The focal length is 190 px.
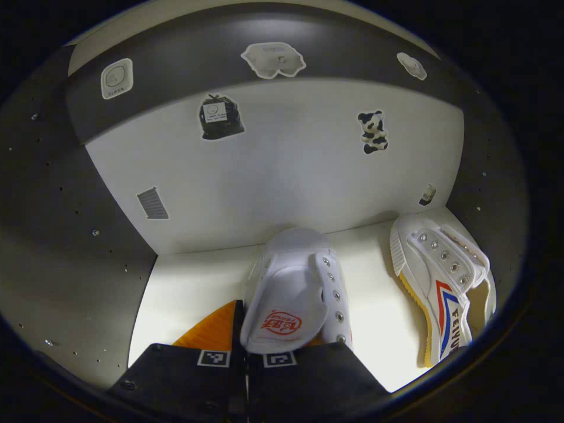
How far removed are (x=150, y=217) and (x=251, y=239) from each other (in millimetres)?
119

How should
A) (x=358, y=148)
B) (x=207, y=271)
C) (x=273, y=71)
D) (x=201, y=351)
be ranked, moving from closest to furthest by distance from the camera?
(x=201, y=351) < (x=273, y=71) < (x=358, y=148) < (x=207, y=271)

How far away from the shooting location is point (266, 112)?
125 millimetres

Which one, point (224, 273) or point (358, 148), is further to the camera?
point (224, 273)

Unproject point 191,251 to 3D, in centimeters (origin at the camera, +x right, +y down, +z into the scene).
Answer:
(-11.4, 5.8, 21.3)

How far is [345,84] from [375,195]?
14.2 centimetres

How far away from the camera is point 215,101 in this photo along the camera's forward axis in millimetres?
110

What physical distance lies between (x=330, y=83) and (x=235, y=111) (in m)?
0.08

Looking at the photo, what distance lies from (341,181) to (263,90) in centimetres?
12.0

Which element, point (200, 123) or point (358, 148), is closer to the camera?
point (200, 123)

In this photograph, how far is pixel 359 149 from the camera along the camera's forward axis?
161mm

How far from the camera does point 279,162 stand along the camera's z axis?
156 mm

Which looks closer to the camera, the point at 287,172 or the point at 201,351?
the point at 201,351

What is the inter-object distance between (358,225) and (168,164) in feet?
0.76

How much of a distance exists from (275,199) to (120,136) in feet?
0.53

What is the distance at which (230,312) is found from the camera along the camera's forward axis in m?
0.11

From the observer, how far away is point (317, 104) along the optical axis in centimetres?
12.7

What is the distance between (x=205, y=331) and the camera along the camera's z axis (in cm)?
8.3

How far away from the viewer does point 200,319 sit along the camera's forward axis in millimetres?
180

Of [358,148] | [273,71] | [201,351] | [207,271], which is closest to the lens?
[201,351]

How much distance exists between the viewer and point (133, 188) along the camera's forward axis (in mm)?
139

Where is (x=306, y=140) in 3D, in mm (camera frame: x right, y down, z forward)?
(23, -67, 147)

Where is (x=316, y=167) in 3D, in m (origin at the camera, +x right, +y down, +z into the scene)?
(0.033, -0.045, 0.167)
